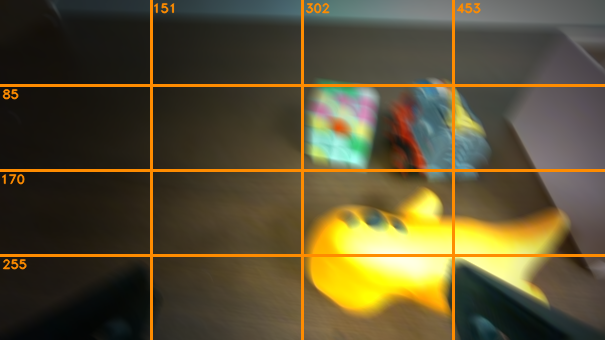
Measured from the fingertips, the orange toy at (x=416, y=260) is 10.5 centimetres away.
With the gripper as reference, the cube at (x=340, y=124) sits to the right.
